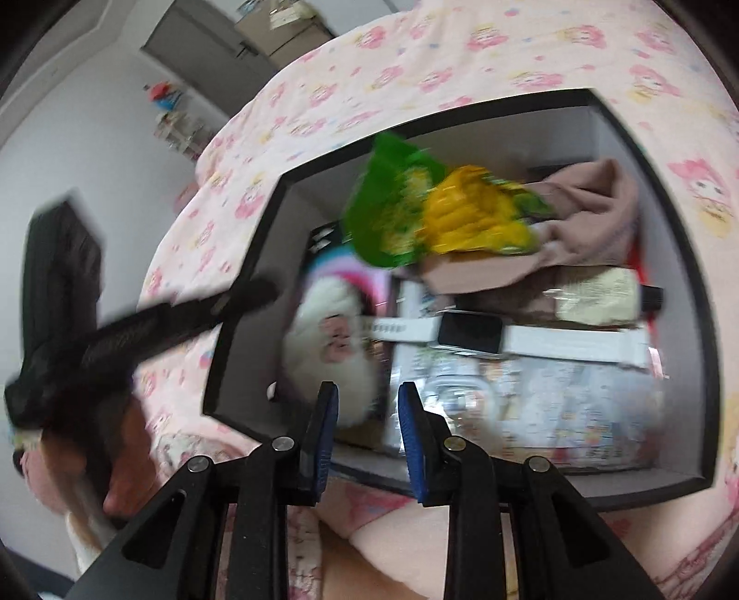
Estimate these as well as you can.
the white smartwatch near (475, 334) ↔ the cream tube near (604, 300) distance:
77 mm
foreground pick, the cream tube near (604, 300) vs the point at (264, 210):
The cream tube near (604, 300)
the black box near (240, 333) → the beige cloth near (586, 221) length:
264 mm
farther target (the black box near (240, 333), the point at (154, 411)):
The point at (154, 411)
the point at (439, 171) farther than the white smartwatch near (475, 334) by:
31 mm
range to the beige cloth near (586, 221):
124 mm
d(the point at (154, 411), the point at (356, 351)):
516 mm
